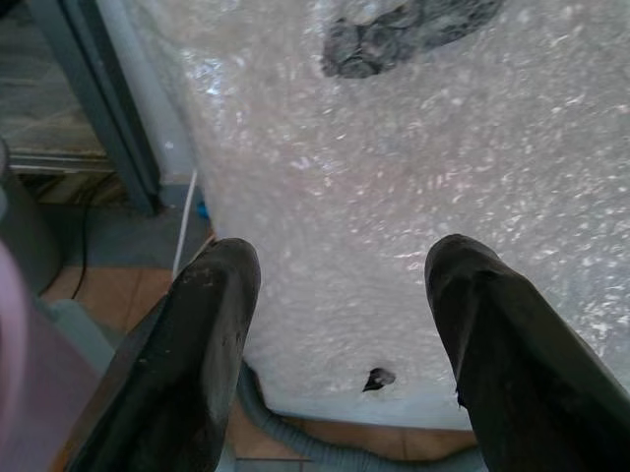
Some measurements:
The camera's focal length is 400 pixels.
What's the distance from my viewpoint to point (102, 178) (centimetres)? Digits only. 103.1
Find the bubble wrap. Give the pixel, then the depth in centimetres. (394, 177), 16.4cm
